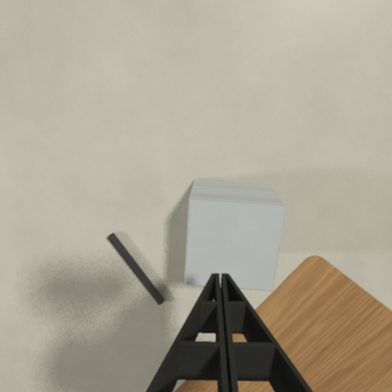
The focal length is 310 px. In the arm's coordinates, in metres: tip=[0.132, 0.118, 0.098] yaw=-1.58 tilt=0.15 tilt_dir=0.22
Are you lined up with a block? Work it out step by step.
Block: at (233, 233)
Spot straight below the gripper: (218, 245)
Gap right in the image ~ 0.009 m
Gap up in the image ~ 0.008 m
Image right, in the arm's axes = (cos(yaw), sin(yaw)) = (cos(-1.58), sin(-1.58)) = (-0.009, -1.000)
Image up, in the arm's axes = (-sin(yaw), cos(yaw)) = (1.000, -0.009)
Move = gap right * image right + gap up * image up = 0.009 * (-0.009, -1.000) + 0.008 * (1.000, -0.009) = (0.008, -0.009) m
Target = tip + move = (0.132, 0.118) + (0.008, -0.009) = (0.140, 0.109) m
Distance to move = sqrt(0.008**2 + (-0.009)**2) = 0.012 m
Lined up (within 0.02 m)? 0.012 < 0.02, so yes
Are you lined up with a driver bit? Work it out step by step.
Driver bit: at (135, 268)
Spot straight below the gripper: (218, 245)
Gap right in the image ~ -0.063 m
Gap up in the image ~ -0.045 m
Image right, in the arm's axes = (cos(yaw), sin(yaw)) = (cos(-1.58), sin(-1.58)) = (-0.009, -1.000)
Image up, in the arm's axes = (-sin(yaw), cos(yaw)) = (1.000, -0.009)
Move = gap right * image right + gap up * image up = -0.063 * (-0.009, -1.000) + (-0.045) * (1.000, -0.009) = (-0.044, 0.063) m
Target = tip + move = (0.132, 0.118) + (-0.044, 0.063) = (0.088, 0.181) m
Distance to move = sqrt((-0.044)**2 + 0.063**2) = 0.077 m
Lined up (within 0.02 m)? 0.077 >= 0.02, so no
